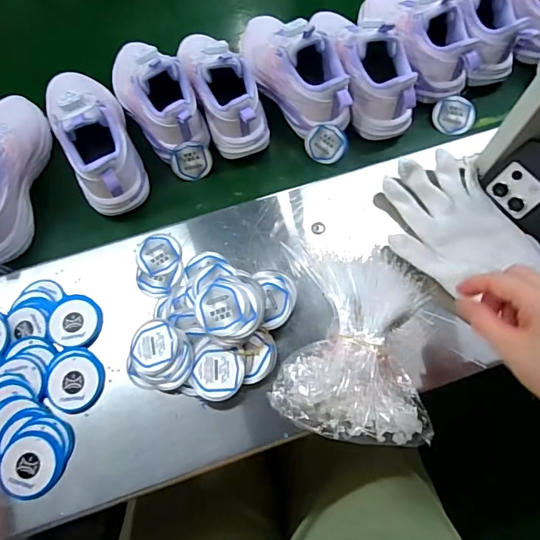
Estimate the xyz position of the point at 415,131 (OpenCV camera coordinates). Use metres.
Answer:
(0.184, -0.177, 0.569)

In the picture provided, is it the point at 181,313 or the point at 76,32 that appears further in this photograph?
the point at 76,32

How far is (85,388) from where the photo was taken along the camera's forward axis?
416 mm

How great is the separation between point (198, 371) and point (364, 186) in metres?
0.268

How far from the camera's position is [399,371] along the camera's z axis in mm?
417

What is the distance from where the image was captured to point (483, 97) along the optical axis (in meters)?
0.614

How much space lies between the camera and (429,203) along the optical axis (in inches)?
19.33

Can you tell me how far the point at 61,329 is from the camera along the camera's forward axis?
1.416 feet

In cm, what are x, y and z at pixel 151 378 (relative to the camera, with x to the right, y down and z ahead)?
(-11.0, 9.7, 42.3)

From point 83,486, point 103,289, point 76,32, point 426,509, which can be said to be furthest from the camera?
point 76,32

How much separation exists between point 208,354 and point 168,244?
12.7cm

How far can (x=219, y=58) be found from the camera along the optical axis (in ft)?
1.528

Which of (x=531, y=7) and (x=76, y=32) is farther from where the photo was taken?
(x=76, y=32)

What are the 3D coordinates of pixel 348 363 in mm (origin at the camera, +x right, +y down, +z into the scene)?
(67, 79, 416)

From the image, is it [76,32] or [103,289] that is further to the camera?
[76,32]

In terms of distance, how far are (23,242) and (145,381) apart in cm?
21.8

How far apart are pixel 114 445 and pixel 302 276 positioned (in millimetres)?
230

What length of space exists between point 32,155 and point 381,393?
0.453m

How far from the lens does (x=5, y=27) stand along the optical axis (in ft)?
2.578

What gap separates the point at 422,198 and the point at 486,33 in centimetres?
23.1

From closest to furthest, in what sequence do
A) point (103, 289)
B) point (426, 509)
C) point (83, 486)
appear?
point (83, 486) < point (103, 289) < point (426, 509)

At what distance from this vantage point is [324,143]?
533 millimetres

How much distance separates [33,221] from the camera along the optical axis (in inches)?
19.70
